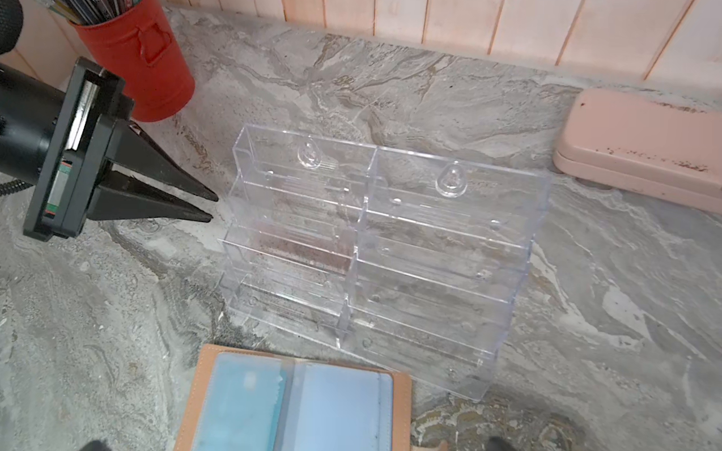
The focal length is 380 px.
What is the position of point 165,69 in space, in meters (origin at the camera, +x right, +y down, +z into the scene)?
(-0.223, -0.165, 0.407)

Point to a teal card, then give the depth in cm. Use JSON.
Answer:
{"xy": [229, 434], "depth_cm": 24.4}

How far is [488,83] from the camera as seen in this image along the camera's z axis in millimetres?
427

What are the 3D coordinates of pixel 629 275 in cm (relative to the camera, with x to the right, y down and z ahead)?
(19.0, 3.5, 31.1)

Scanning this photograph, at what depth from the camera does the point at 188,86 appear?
445 mm

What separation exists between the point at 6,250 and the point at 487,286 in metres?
0.470

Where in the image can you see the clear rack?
[423, 239]

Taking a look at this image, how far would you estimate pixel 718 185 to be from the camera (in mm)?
319

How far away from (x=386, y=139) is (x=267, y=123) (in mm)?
134

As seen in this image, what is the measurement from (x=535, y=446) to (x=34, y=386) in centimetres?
37.9

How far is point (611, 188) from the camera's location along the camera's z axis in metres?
0.352

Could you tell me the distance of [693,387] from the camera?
271 millimetres

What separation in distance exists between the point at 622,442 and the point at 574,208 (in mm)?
163

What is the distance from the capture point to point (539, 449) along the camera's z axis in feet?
0.825

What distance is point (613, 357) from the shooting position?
0.281 meters

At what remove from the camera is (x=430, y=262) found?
0.322 meters

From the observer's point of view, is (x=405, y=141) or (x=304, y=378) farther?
(x=405, y=141)

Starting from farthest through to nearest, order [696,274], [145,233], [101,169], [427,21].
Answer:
[427,21]
[145,233]
[696,274]
[101,169]

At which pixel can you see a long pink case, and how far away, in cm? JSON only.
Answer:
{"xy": [705, 162], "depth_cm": 32.4}

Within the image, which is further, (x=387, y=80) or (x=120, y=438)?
(x=387, y=80)
